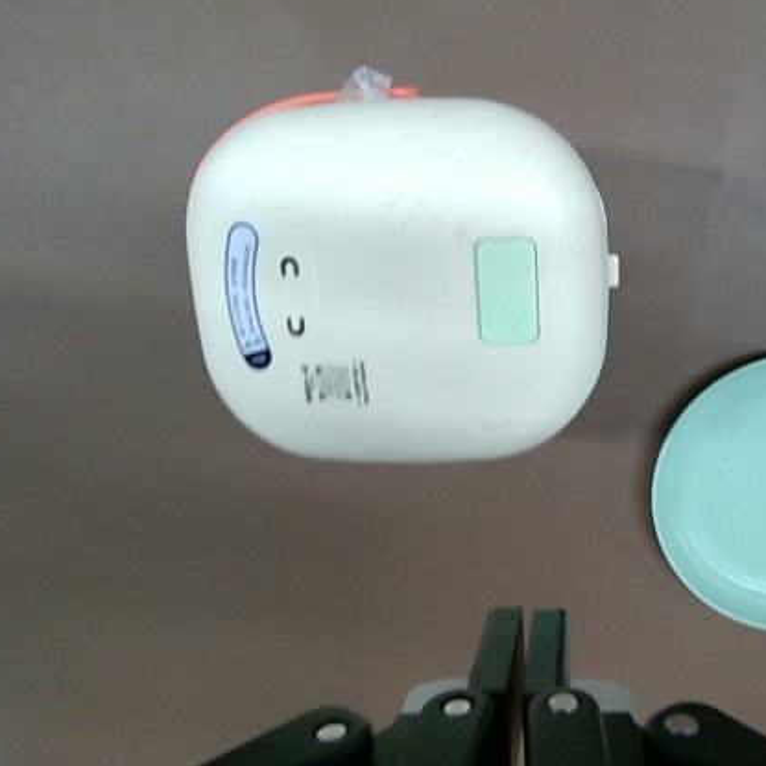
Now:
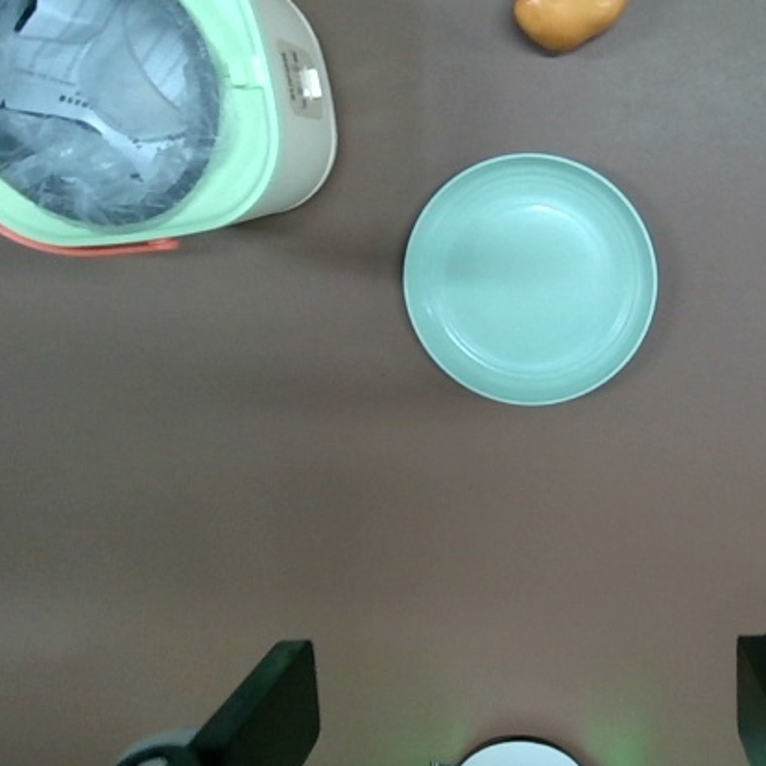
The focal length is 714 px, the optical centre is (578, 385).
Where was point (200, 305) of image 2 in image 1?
[412, 468]
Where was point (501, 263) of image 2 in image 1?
[763, 463]
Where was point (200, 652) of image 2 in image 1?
out of view
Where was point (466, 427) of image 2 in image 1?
[687, 635]
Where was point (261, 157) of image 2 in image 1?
[584, 383]
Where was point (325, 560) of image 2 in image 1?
hidden
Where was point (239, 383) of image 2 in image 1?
[439, 555]
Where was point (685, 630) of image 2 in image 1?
out of view
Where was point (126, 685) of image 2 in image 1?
out of view
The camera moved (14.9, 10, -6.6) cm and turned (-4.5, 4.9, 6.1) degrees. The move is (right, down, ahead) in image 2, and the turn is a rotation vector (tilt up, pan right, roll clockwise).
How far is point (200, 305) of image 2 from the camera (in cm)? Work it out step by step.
Same point in image 1: (412, 468)
Lens distortion: small
Without the rotation = (412, 468) rotated by (4.5, -4.9, -6.1) degrees = (355, 434)
Parallax in x = 355 - 200 = 155 px
Pixels from centre = 355 - 578 = -223 px
Depth = (focal length * move right - pixels from centre * move ahead) / parallax = (714 * 14.9 - (-223) * (-6.6)) / 155 = (10638.6 - 1471.8) / 155 = 9166.8 / 155 = 59.1 cm
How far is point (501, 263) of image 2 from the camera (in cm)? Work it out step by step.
Same point in image 1: (763, 463)
Lens distortion: small
Without the rotation = (763, 463) rotated by (4.5, -4.9, -6.1) degrees = (703, 389)
Parallax in x = 703 - 501 = 202 px
Pixels from centre = 703 - 578 = 125 px
Depth = (focal length * move right - pixels from centre * move ahead) / parallax = (714 * 14.9 - 125 * (-6.6)) / 202 = (10638.6 - (-825)) / 202 = 11463.6 / 202 = 56.8 cm
